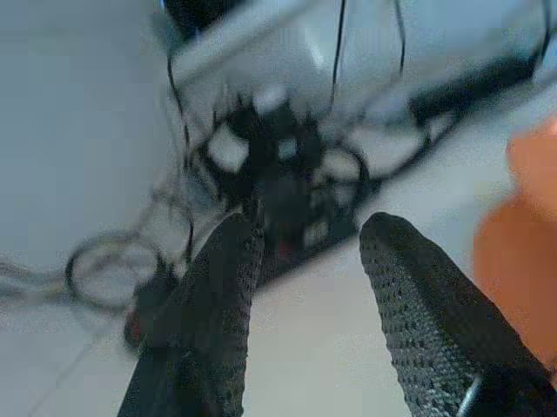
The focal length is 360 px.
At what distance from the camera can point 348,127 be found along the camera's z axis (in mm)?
529

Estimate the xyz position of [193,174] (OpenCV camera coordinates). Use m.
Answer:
(-0.140, -0.058, 0.562)

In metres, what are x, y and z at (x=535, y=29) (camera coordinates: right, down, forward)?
(0.288, -0.207, 0.397)

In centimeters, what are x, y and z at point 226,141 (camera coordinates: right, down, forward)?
(-7.2, -9.1, 46.4)

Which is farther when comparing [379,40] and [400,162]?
[379,40]

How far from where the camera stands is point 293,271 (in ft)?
1.07

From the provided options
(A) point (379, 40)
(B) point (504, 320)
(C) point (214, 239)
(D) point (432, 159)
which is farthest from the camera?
(A) point (379, 40)

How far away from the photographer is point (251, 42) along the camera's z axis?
1.775ft

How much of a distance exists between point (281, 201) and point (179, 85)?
0.38m

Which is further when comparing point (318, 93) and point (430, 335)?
point (318, 93)

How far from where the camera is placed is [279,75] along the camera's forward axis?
0.55 meters

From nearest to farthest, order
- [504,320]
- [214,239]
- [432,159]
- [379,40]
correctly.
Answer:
[504,320] < [214,239] < [432,159] < [379,40]

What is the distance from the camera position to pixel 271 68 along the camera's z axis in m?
0.55

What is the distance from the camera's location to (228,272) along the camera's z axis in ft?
0.24

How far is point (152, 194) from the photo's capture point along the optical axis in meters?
0.55

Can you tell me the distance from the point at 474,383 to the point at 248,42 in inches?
22.59

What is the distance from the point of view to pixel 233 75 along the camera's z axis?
0.58 metres

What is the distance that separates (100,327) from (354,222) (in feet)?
1.12

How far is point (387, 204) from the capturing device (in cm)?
33.8

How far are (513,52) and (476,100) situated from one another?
7.1 cm

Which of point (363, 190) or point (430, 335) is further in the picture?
point (363, 190)

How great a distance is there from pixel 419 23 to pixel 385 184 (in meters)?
0.24

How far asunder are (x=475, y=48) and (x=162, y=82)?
1.524ft
